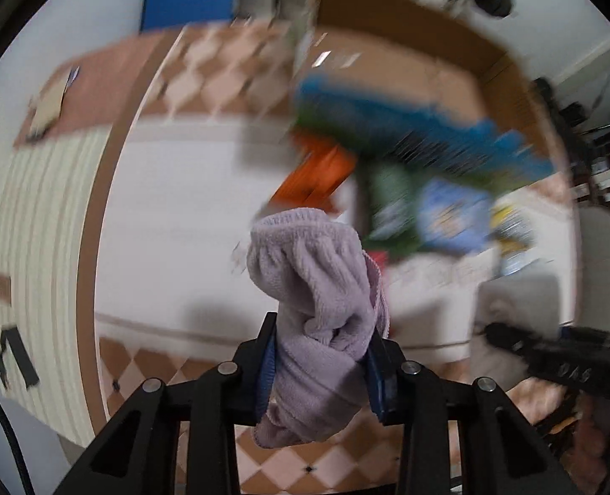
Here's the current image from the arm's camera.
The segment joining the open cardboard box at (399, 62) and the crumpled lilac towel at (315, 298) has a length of 37cm.
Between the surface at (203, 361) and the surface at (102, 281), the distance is 14cm.
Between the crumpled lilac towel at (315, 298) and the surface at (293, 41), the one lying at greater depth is the surface at (293, 41).
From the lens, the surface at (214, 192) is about 24cm away.
